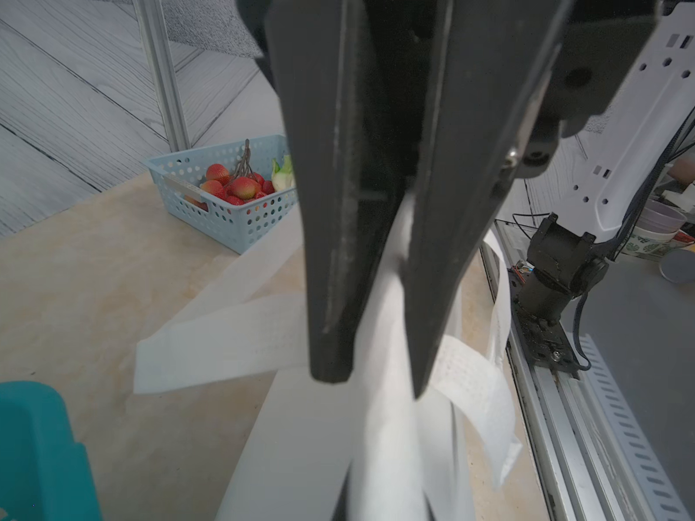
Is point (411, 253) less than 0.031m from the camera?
No
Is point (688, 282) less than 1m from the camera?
Yes
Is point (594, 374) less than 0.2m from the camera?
No
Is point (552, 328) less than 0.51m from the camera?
Yes
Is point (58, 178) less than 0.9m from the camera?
Yes
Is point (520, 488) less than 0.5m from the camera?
Yes
